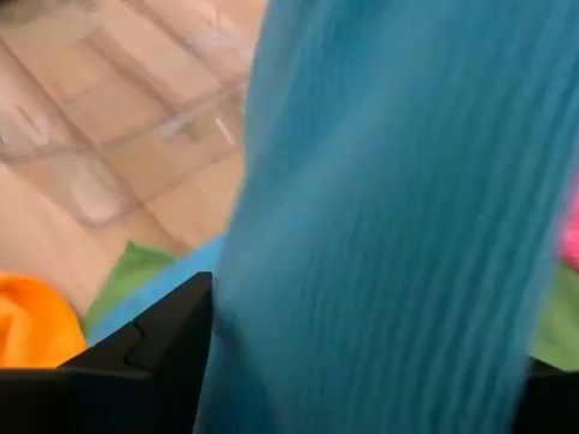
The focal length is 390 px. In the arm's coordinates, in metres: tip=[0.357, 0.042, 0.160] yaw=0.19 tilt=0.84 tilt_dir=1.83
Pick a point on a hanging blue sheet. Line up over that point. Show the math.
Hanging blue sheet: at (407, 217)
Spot straight below the gripper: (282, 285)
Gap right in the picture ≈ 0.021 m
Gap up in the picture ≈ -0.003 m
Picture right, in the arm's axes = (cos(yaw), sin(yaw)) = (cos(0.19), sin(0.19)) = (0.982, 0.189)
Picture up, in the arm's axes = (-sin(yaw), cos(yaw)) = (-0.189, 0.982)
Move = gap right * picture right + gap up * picture up = 0.021 * (0.982, 0.189) + (-0.003) * (-0.189, 0.982) = (0.021, 0.001) m
Target = tip + move = (0.357, 0.042) + (0.021, 0.001) = (0.378, 0.043) m
Length of the move = sqrt(0.021^2 + 0.001^2) = 0.021 m
Lined up to begin with (within 0.02 m)? 0.021 >= 0.02, so no
